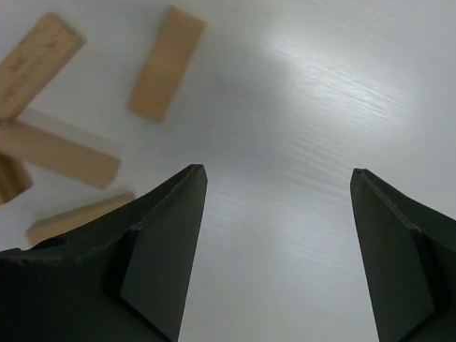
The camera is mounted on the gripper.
tool tip to the plain block at [49, 46], distance please
Report lengths in cm.
Answer:
17.9 centimeters
